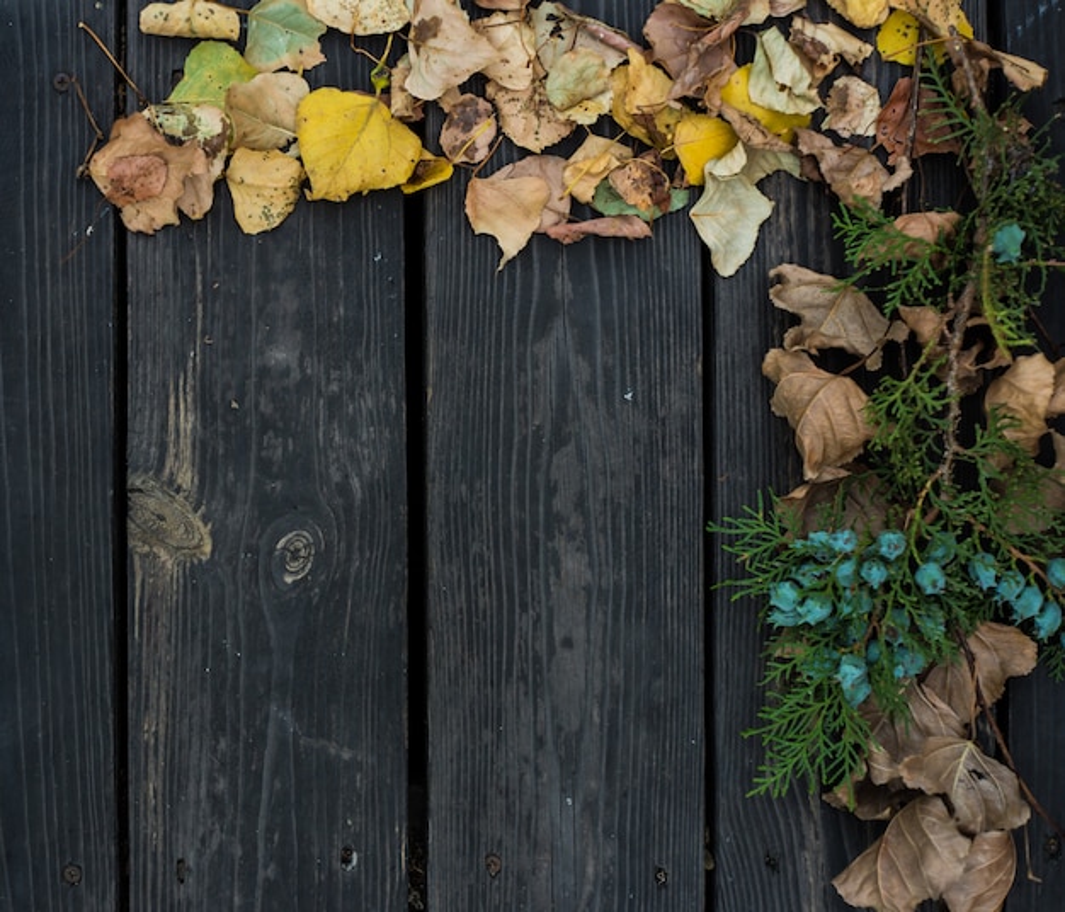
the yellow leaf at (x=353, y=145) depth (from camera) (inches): 36.4
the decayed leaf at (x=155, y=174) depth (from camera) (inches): 36.6
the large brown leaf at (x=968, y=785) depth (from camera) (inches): 35.9
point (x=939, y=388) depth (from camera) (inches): 36.2
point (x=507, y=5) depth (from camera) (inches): 36.6
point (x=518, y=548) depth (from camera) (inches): 37.7
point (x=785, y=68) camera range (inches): 36.8
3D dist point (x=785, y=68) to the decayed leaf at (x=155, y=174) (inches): 12.7
